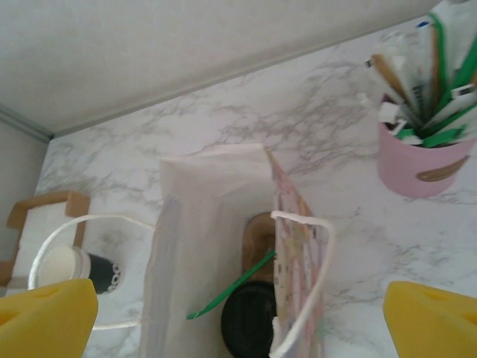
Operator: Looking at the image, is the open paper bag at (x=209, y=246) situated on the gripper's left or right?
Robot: Left.
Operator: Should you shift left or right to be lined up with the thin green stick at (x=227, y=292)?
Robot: Left.
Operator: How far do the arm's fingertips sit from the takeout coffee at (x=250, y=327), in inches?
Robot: Around 10.1 inches.
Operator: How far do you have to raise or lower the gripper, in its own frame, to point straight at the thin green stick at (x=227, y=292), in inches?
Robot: 7.4 inches down.
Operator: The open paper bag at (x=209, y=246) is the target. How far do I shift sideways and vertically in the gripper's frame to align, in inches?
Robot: 1.6 inches left / 6.2 inches down.
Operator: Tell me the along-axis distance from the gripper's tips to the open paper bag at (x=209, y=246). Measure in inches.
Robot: Around 9.1 inches.
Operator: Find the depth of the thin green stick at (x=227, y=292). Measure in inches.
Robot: Around 13.4 inches.
